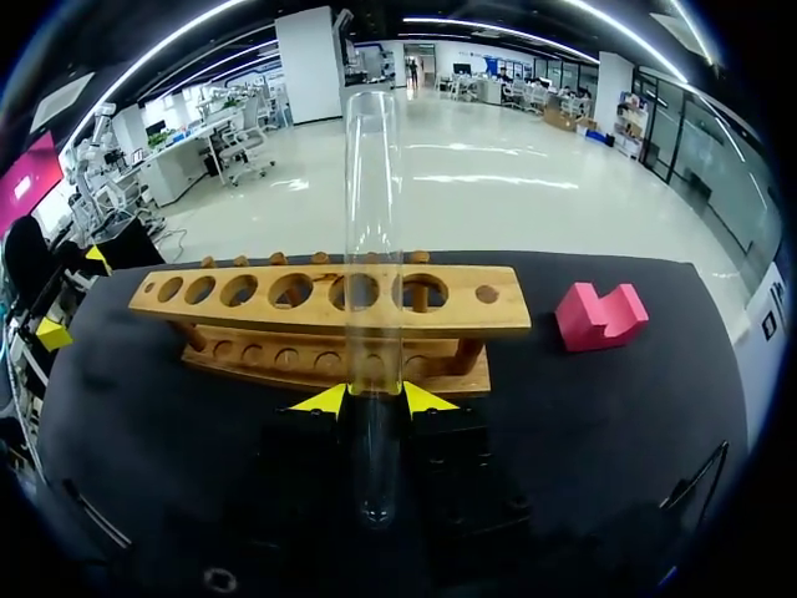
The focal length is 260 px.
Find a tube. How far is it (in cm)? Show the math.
Pixel: (375, 258)
Opposite edges: (346, 310), (400, 311)
Apparent span = √((400 - 346)² + (311 - 310)²) = 54 px
True span ≈ 1.9 cm
Depth = focal length × true span / apparent span = 260 × 1.9 / 54 = 9.1 cm
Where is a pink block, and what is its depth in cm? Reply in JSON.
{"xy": [593, 323], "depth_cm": 14.0}
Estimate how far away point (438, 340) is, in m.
0.169
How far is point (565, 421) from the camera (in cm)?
13.2
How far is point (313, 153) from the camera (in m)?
2.777
